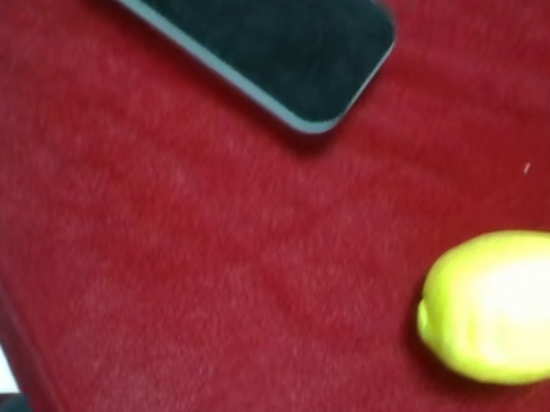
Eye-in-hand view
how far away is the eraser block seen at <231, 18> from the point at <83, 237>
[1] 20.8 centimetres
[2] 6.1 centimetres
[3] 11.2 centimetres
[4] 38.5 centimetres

[3] 11.2 centimetres

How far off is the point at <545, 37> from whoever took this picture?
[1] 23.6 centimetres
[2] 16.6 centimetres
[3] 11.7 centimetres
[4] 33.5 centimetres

[4] 33.5 centimetres

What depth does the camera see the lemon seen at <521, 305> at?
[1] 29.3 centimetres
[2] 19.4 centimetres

[1] 29.3 centimetres

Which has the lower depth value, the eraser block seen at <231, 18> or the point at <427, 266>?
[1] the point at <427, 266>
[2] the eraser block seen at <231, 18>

[2] the eraser block seen at <231, 18>

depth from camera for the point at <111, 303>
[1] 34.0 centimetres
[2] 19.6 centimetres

[1] 34.0 centimetres

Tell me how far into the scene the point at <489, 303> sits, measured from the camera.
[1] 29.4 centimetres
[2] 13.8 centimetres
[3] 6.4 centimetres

[1] 29.4 centimetres

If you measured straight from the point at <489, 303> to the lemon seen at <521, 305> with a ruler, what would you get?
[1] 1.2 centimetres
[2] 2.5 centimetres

[1] 1.2 centimetres

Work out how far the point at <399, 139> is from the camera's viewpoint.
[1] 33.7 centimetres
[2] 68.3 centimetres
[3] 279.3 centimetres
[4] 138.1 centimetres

[1] 33.7 centimetres

